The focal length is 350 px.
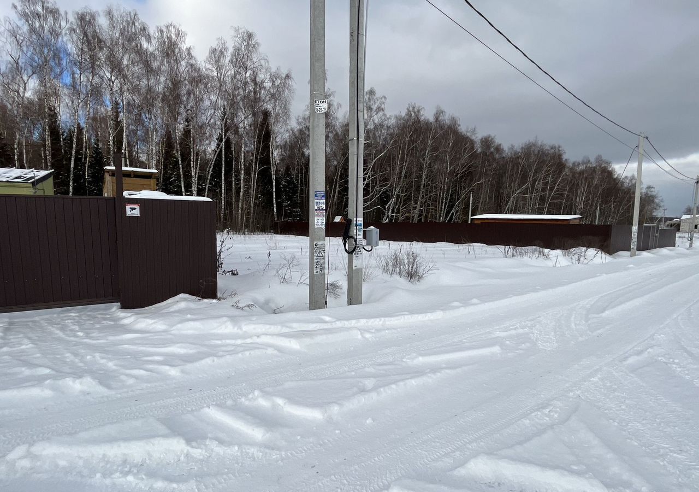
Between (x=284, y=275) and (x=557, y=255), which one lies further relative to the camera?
(x=557, y=255)

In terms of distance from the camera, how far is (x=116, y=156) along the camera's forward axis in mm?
4945

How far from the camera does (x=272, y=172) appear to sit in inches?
1148

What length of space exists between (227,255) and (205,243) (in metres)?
7.11

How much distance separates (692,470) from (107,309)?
23.2 ft

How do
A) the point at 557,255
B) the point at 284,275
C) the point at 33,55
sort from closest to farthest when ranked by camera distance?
the point at 284,275
the point at 557,255
the point at 33,55

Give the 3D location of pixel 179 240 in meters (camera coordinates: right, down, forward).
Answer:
(-2.91, -0.10, 6.02)

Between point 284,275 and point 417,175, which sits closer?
point 284,275

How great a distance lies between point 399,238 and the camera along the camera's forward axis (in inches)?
1128

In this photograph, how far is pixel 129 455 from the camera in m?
2.32

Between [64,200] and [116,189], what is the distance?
74 centimetres

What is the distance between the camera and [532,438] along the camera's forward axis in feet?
8.33

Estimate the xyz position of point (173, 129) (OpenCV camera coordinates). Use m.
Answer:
(-11.80, -7.80, 23.62)

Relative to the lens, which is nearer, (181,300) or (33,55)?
(181,300)

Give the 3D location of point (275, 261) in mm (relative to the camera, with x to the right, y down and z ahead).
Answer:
(-2401, 505, 11406)

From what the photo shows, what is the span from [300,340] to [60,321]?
3.66m

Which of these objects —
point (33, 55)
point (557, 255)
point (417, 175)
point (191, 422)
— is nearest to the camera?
point (191, 422)

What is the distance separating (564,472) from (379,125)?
1256 inches

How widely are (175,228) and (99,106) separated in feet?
74.3

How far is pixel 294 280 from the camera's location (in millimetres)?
8109

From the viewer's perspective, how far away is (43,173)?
1504 cm

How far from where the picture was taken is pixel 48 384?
3178mm

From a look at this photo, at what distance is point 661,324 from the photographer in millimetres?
5461
